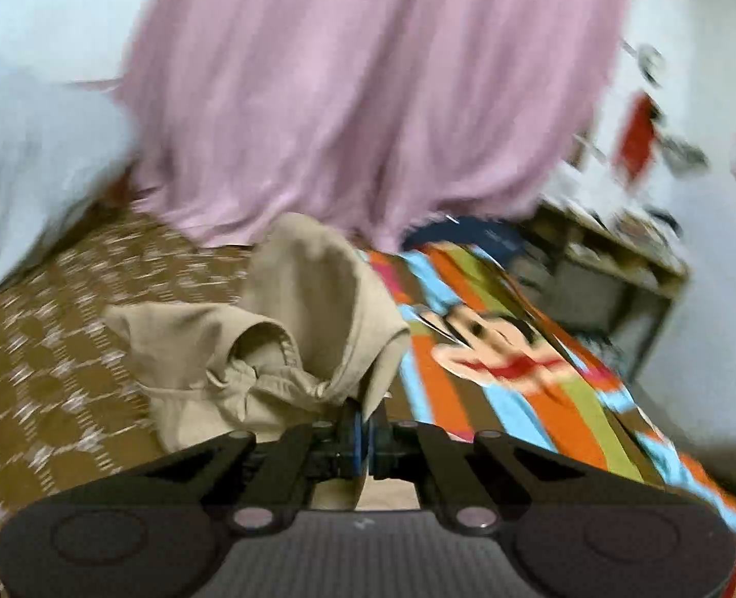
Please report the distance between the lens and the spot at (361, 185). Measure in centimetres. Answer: 120.8 cm
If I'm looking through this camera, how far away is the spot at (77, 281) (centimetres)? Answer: 54.7 cm
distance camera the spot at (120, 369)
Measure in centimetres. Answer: 42.8 cm
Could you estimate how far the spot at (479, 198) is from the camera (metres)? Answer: 1.410 m
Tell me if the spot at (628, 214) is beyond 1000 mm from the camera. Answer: Yes
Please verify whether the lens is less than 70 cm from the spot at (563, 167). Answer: No
